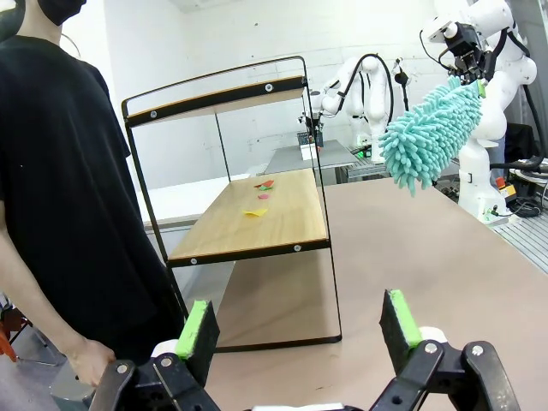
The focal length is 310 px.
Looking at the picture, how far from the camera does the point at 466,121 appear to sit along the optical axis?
1.400 ft

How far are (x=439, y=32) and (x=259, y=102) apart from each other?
50.8 centimetres

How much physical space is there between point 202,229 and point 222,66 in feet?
10.43

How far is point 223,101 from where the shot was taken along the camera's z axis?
0.30 meters

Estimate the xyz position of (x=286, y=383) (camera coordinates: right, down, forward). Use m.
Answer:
(0.013, 0.212, 0.342)

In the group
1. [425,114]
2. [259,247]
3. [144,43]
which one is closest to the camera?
[259,247]

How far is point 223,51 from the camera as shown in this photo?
3084 millimetres

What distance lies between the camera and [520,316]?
1.098ft

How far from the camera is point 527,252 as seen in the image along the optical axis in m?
0.68

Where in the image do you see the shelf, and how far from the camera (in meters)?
(258, 210), 0.488 meters

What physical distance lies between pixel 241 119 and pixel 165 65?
1.12 m

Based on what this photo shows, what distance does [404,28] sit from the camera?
116.49 inches

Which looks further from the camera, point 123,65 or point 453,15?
point 123,65

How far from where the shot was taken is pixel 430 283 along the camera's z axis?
0.47 meters

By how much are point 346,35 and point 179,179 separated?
237.7cm

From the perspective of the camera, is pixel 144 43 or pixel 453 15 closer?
pixel 453 15

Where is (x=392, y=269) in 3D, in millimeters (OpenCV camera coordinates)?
(217, 109, 541)

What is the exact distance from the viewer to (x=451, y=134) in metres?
0.40
